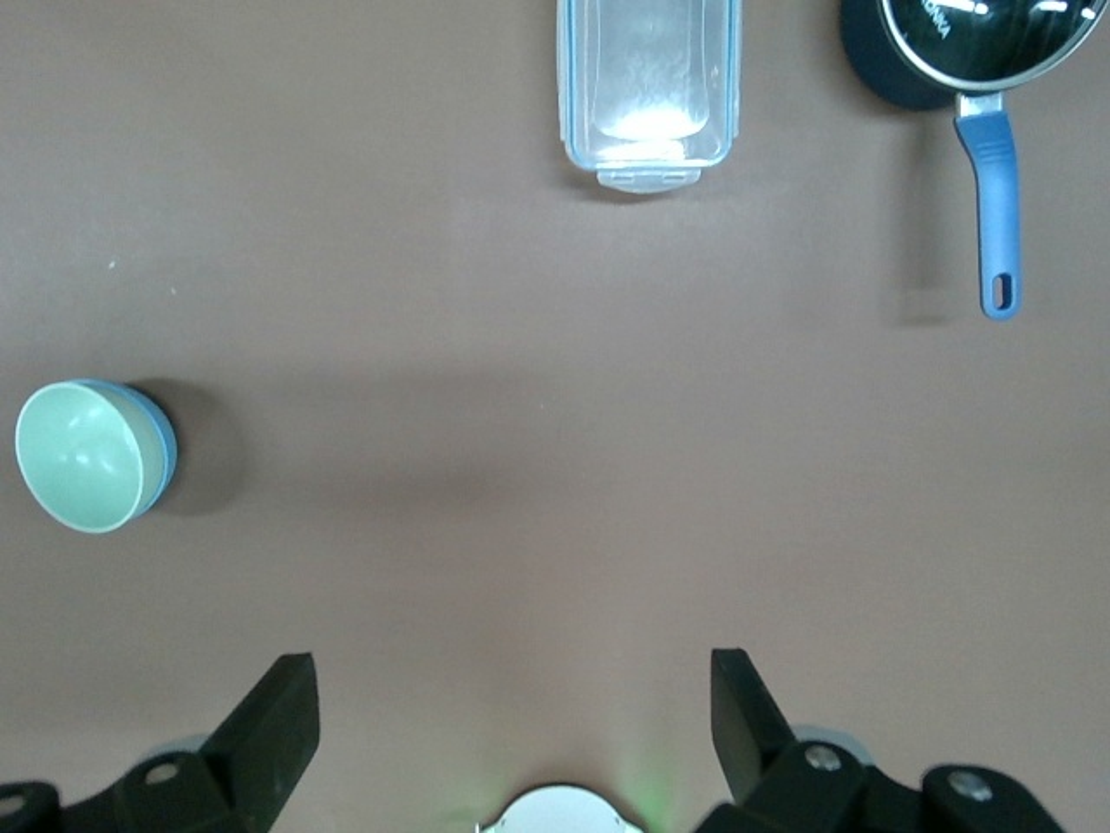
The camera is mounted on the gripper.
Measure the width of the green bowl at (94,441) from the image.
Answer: Roughly 14.2 centimeters.
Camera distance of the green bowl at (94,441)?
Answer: Roughly 63.2 centimeters.
